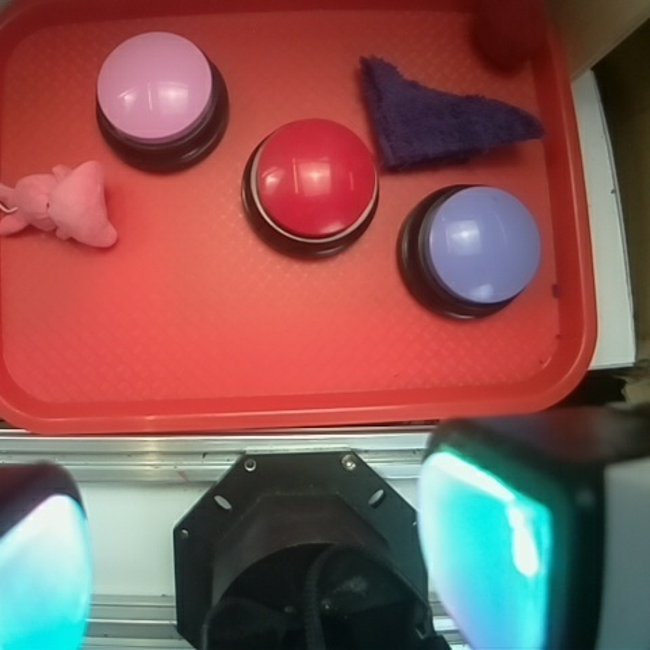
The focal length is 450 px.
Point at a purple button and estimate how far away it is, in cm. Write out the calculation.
Position in the image: (156, 77)
Endpoints: (98, 88), (211, 88)
Apparent span = 211 - 98 = 113 px
Real span: about 6.9 cm
Depth = focal length * real span / apparent span = 450 * 6.9 / 113 = 27.5 cm
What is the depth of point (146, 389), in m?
0.292
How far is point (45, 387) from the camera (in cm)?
29.2
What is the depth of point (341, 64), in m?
0.302
